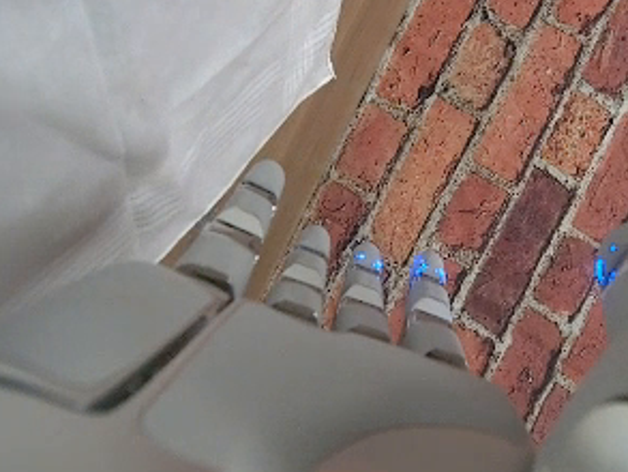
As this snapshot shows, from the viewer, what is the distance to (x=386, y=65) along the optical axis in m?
0.547

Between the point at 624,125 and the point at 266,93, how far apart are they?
43.8 centimetres

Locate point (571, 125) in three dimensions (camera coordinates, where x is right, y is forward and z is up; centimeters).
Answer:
(30.1, 50.6, 12.0)

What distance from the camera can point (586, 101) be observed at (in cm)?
50.3

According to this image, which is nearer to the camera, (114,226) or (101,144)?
(101,144)

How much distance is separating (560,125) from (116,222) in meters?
0.478

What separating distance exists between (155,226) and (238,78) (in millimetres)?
81

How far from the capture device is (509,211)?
1.709 ft

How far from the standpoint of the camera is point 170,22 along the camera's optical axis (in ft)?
0.625

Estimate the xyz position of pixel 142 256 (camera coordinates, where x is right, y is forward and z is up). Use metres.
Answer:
(-0.083, 0.265, -0.009)

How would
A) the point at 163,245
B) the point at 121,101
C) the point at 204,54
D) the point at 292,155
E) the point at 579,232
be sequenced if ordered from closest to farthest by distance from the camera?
the point at 121,101
the point at 204,54
the point at 163,245
the point at 292,155
the point at 579,232

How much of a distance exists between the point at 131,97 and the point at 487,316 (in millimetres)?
447

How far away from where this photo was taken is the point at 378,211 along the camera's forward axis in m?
0.548

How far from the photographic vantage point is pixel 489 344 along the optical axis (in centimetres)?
52.6

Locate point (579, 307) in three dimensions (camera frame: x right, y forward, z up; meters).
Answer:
(0.310, 0.508, -0.078)

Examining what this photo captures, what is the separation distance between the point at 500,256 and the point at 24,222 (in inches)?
18.18

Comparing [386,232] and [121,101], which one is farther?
[386,232]

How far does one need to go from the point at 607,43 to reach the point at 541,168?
0.522 feet

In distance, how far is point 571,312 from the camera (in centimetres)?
50.9

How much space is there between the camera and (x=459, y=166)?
20.92 inches

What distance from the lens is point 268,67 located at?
0.286 meters

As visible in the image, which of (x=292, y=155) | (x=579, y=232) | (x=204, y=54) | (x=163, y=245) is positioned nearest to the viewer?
(x=204, y=54)

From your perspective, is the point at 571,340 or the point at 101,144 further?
the point at 571,340
